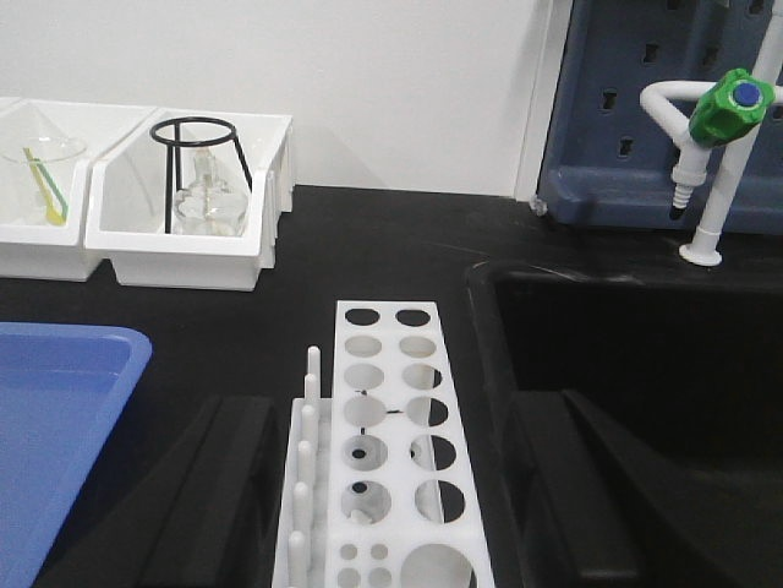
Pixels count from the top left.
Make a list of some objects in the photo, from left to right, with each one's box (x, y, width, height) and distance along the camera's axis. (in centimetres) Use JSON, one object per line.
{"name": "blue plastic tray", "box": [0, 323, 152, 265], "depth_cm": 45.9}
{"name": "white plastic bin", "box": [0, 99, 154, 182], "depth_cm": 56.0}
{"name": "white plastic bin", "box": [84, 109, 210, 181], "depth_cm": 58.3}
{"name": "black metal ring stand", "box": [149, 116, 103, 118], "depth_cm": 57.0}
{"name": "clear glass bottle", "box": [173, 147, 74, 89], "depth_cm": 62.3}
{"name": "white test tube rack", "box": [273, 301, 221, 287], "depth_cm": 28.4}
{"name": "black sink", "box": [469, 263, 314, 325], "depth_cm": 72.6}
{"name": "blue pegboard", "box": [538, 0, 245, 234], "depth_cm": 76.3}
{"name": "white faucet", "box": [640, 0, 143, 267], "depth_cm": 47.1}

